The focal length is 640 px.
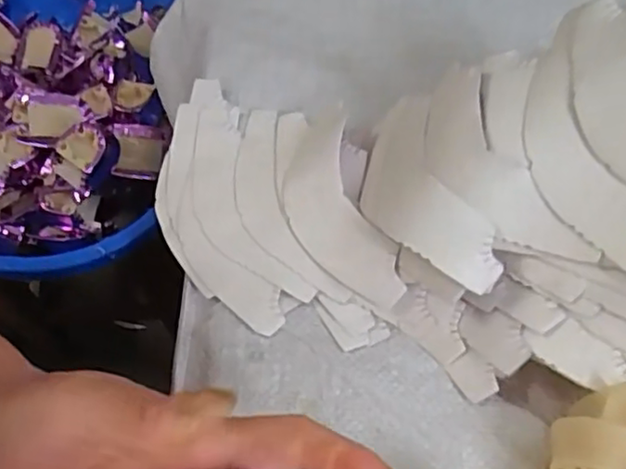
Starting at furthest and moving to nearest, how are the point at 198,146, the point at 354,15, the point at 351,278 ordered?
the point at 354,15 → the point at 198,146 → the point at 351,278

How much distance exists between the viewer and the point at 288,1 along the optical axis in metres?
0.401

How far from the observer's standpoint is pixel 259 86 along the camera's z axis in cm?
36.6

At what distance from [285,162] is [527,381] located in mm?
159

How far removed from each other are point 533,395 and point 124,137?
31.9cm

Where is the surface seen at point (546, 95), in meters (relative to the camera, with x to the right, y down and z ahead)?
(0.090, -0.053, 0.275)

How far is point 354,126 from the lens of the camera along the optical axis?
0.360 meters

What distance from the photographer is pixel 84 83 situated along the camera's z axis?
495 millimetres

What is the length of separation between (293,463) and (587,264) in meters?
0.146

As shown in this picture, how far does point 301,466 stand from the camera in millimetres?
196

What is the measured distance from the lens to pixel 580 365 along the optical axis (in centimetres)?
27.4

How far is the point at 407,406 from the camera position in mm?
293

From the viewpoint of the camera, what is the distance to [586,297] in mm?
274

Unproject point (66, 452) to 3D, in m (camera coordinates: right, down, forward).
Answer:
(-0.074, 0.066, 0.178)

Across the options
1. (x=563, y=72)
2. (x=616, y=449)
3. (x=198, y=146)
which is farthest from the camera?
(x=198, y=146)

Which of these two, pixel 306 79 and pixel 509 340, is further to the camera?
pixel 306 79

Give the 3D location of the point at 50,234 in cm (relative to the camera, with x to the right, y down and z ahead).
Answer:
(-19.8, 0.0, 46.3)

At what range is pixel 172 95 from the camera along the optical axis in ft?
1.364

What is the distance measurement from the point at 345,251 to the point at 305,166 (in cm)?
5.3

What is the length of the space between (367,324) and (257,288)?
0.056 metres

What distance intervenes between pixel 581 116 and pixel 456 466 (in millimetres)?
153

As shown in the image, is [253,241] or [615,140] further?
[253,241]

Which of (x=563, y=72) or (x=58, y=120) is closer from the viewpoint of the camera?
(x=563, y=72)
